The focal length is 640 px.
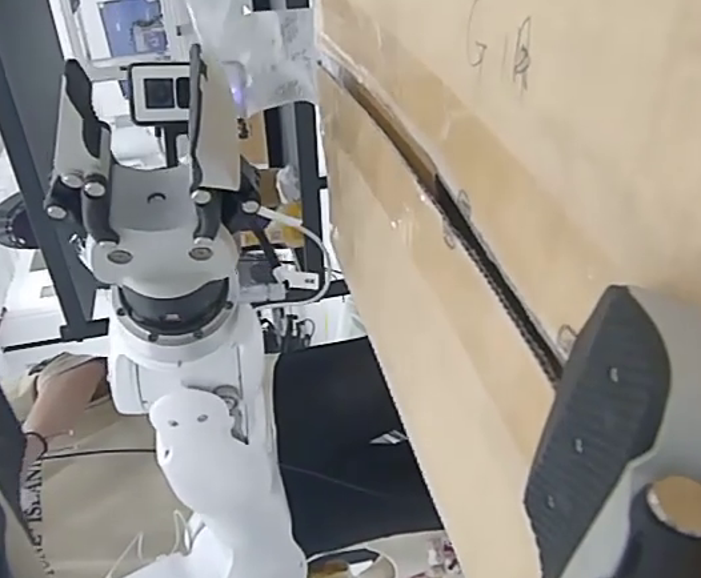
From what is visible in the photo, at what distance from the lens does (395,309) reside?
0.858 feet

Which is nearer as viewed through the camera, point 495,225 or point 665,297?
point 665,297

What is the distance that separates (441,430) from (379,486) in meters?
0.76

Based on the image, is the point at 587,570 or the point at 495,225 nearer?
the point at 587,570

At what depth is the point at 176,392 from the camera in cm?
41.9

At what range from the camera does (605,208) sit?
112mm

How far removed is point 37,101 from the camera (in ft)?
2.41

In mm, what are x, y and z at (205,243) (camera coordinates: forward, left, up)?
(310, 72, 22)

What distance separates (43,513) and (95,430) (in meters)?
0.14

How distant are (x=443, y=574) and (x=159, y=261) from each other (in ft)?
3.95

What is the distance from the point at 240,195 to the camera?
0.33 meters

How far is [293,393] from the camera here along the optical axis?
98.4cm

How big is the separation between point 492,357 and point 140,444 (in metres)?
0.91

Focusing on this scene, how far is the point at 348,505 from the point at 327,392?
0.16 metres

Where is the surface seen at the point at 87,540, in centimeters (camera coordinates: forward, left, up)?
(91.9, 37.8, -35.8)

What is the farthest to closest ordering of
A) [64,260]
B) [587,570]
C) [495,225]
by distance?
[64,260] > [495,225] > [587,570]

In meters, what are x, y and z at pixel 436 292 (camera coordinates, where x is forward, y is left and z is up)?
(0.208, -0.026, -0.001)

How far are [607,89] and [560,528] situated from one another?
2.70 inches

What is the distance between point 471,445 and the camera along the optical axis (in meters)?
0.20

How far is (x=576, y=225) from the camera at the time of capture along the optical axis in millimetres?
122

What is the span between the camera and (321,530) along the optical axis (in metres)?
0.94

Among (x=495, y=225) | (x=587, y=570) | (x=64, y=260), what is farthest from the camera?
(x=64, y=260)

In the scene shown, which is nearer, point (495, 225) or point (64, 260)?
point (495, 225)
